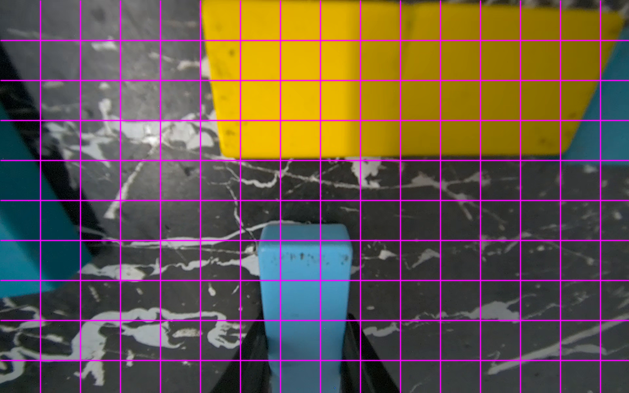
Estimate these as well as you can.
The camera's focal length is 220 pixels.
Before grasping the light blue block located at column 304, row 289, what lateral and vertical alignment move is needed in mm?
1 to the left, then 34 up
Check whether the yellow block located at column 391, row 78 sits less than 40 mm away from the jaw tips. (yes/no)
No
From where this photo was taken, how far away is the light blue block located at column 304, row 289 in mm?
69
